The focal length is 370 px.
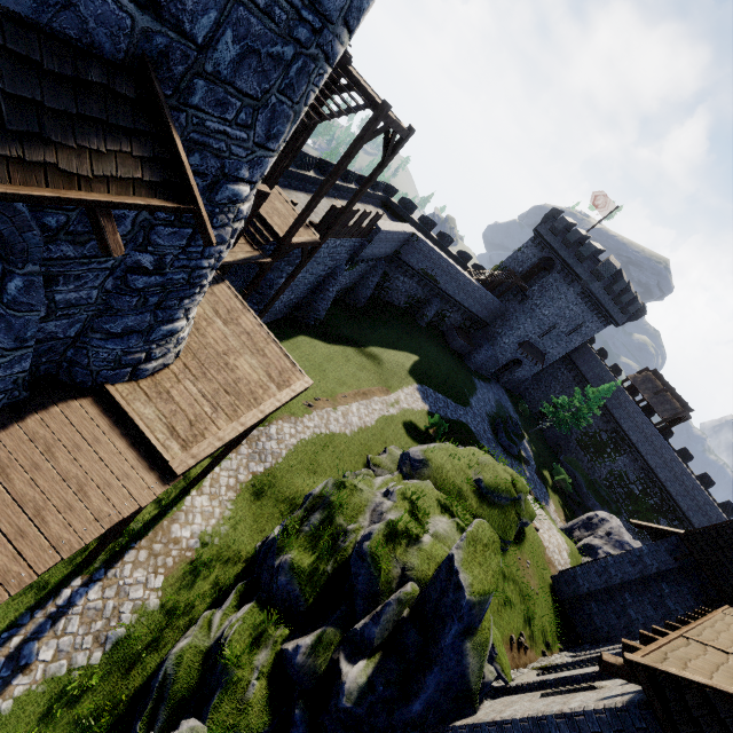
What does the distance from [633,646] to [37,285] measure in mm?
11524

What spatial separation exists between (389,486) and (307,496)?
2.99 meters

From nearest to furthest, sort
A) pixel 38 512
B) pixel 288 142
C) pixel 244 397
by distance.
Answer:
pixel 38 512 → pixel 244 397 → pixel 288 142

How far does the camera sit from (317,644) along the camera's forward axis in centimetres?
887

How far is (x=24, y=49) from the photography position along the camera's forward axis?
9.31 ft

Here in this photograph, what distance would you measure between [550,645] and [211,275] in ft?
59.4

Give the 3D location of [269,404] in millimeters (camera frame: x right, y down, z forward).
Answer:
(-2568, 1018, 9727)

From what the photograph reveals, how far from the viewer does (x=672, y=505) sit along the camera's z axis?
36.9m

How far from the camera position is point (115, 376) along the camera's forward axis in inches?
285

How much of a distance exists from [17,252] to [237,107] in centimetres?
317

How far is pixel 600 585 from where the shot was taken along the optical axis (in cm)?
1619

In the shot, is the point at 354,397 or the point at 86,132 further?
the point at 354,397

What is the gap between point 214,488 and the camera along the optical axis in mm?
13734

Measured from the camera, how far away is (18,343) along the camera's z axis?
17.1 feet

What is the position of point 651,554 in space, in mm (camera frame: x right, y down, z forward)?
(11879, 7864, 15297)

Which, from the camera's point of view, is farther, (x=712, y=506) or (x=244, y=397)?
(x=712, y=506)

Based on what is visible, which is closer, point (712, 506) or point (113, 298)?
point (113, 298)

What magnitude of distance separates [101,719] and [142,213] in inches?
444

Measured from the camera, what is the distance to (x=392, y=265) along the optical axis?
34781 millimetres

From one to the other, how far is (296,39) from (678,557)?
65.5 feet

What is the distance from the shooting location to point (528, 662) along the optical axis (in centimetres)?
1342

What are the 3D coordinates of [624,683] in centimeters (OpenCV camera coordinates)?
(542, 664, 769)

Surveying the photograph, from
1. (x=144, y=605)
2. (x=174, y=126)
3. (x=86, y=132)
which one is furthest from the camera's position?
(x=144, y=605)
